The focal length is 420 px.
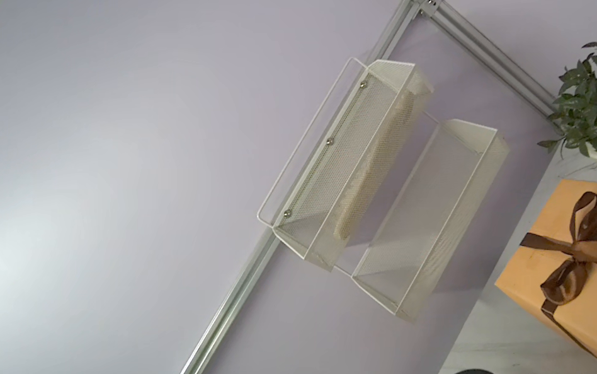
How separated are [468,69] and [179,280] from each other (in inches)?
25.63

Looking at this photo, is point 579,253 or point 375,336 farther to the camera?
point 375,336

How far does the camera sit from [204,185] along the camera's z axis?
0.759 meters

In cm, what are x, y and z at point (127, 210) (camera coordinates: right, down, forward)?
(-27.8, 3.8, 74.6)

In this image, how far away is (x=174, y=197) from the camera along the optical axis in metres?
0.754

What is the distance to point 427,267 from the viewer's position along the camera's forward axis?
2.122 feet

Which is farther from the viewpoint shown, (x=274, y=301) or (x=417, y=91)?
(x=274, y=301)

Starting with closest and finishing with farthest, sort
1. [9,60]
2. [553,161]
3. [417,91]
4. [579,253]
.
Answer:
[579,253] → [417,91] → [9,60] → [553,161]

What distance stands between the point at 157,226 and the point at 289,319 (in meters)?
0.274

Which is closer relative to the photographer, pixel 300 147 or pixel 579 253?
pixel 579 253

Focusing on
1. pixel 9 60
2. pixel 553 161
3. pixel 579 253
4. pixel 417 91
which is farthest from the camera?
pixel 553 161

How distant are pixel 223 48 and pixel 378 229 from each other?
40.4 centimetres

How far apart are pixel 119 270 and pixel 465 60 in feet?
2.370

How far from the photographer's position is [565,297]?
0.412 metres

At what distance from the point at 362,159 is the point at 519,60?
1.350 ft

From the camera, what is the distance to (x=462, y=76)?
0.803 metres

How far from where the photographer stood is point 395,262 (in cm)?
75.4

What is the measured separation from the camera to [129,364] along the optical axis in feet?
2.471

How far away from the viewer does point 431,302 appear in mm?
807

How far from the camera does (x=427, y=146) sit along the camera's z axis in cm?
77.6

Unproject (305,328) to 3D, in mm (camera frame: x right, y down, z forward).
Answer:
(17, 244, 778)

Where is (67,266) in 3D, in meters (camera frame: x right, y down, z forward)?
(-0.368, 0.122, 0.739)

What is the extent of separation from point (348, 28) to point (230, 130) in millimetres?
278
